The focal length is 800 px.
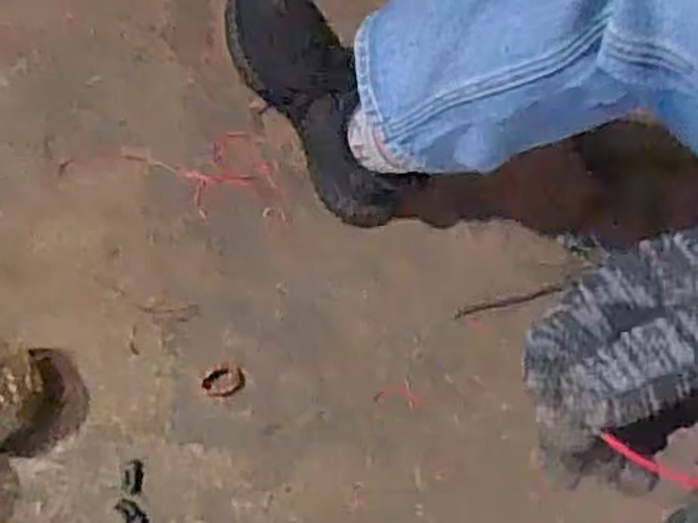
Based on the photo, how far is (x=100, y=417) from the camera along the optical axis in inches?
29.96

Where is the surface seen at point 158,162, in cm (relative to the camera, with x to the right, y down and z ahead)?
(-20.1, -10.5, 84.7)

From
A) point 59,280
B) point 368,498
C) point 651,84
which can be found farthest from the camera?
point 59,280

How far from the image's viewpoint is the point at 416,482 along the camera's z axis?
724 mm

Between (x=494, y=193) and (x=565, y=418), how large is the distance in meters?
0.542

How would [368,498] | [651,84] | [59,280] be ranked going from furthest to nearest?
[59,280], [368,498], [651,84]

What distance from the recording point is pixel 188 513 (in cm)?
72.7

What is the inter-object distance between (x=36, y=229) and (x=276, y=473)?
35.2cm

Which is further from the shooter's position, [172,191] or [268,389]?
[172,191]

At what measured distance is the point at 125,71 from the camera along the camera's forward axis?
2.864 ft

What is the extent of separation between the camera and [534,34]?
47.8 centimetres

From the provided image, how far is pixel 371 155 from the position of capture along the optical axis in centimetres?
70.9

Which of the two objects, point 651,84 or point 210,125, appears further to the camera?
point 210,125

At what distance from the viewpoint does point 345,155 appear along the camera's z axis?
28.99 inches

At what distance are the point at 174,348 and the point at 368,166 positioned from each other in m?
0.259

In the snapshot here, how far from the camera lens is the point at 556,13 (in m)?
0.456

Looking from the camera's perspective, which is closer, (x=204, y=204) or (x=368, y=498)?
(x=368, y=498)

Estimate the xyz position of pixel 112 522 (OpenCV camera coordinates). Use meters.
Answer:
(-0.213, 0.235, 0.729)

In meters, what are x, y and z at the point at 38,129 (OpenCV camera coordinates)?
(-0.331, -0.141, 0.860)

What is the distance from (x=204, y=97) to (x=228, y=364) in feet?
0.956

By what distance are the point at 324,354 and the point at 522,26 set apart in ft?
1.285

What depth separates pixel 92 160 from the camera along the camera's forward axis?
0.847m

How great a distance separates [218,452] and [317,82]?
34.9cm
